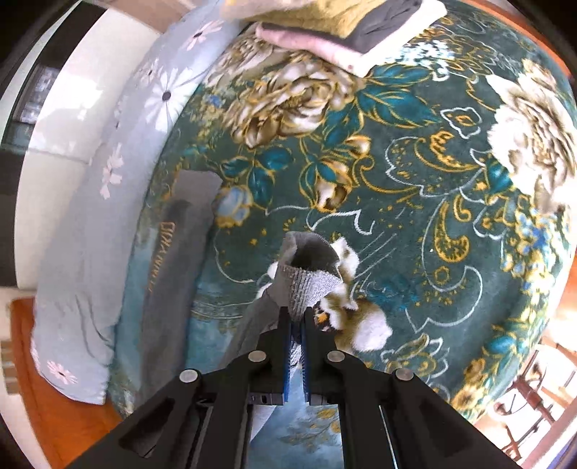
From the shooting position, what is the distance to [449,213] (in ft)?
0.615

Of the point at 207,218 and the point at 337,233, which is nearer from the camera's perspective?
the point at 337,233

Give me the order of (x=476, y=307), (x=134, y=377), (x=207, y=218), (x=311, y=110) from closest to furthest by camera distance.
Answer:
(x=476, y=307), (x=311, y=110), (x=207, y=218), (x=134, y=377)

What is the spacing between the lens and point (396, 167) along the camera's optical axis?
21.3 cm

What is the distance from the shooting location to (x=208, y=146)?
0.346 meters

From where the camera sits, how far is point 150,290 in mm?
398

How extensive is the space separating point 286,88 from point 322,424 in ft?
1.631

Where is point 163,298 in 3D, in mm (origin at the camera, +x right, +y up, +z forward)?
(-250, -90, 380)

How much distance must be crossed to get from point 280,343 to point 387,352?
0.178 metres

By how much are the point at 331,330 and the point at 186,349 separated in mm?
283

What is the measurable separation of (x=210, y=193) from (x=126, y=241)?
12.51 inches

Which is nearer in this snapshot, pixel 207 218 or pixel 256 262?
pixel 256 262

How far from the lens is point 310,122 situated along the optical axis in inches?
10.28

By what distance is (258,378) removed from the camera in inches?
2.79

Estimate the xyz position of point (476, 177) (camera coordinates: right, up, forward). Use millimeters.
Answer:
(201, 81, 171)

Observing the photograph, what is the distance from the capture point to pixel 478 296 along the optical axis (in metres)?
0.170

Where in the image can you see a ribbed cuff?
(309, 284)

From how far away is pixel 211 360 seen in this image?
32.8cm
